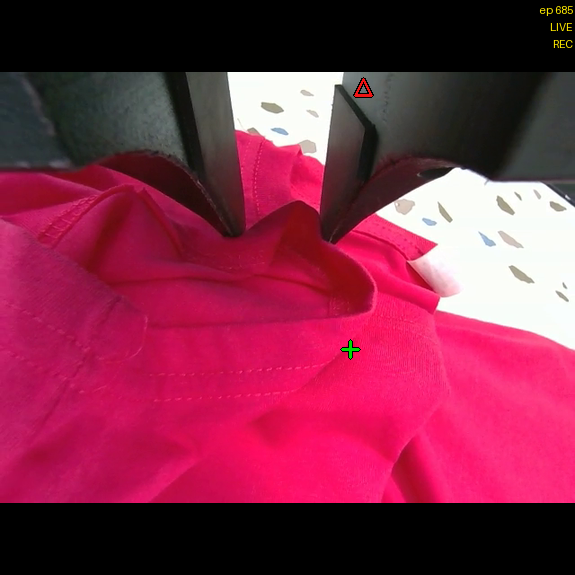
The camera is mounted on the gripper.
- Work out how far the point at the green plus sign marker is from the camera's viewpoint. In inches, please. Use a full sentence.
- The picture puts the point at the green plus sign marker at a depth of 4.5 inches.
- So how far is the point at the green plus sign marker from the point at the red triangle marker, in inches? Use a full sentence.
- Measured point to point, the point at the green plus sign marker and the point at the red triangle marker are 2.9 inches apart.
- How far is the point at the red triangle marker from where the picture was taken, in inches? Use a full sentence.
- The point at the red triangle marker appears at a camera distance of 3.0 inches.
